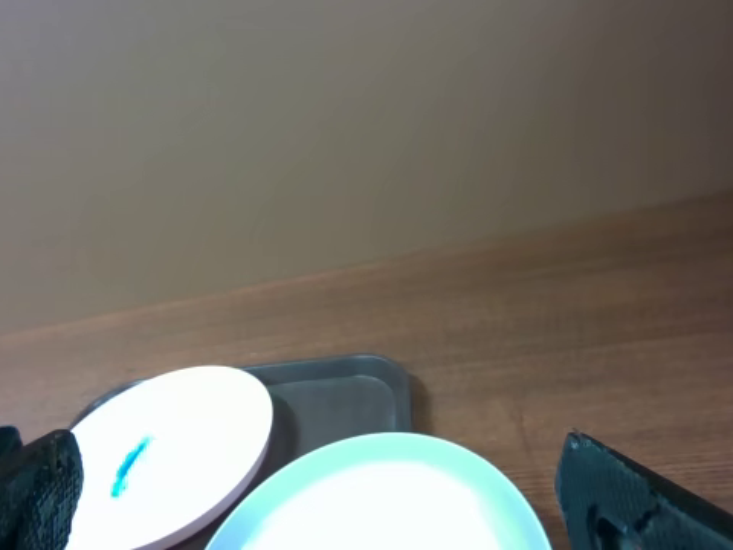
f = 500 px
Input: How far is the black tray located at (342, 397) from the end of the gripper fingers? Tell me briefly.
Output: Something like 31.5 cm.
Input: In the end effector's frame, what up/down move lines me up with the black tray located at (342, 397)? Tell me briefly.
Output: The gripper should go 18.7 cm down.
